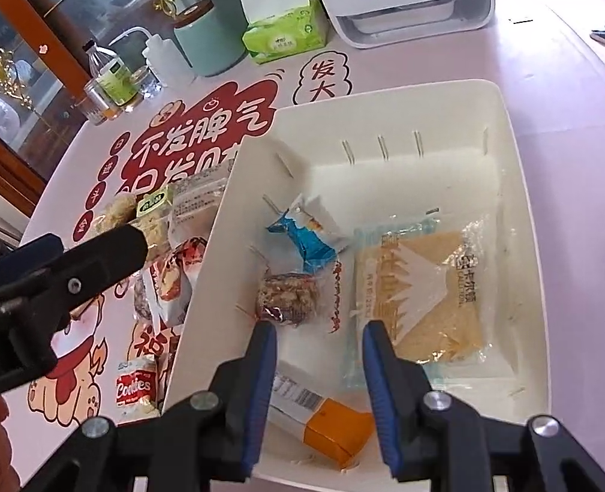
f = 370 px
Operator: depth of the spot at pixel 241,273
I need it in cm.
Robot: 31.6
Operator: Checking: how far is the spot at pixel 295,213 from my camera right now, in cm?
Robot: 34.5
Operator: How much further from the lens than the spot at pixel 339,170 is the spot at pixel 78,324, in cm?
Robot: 6.0
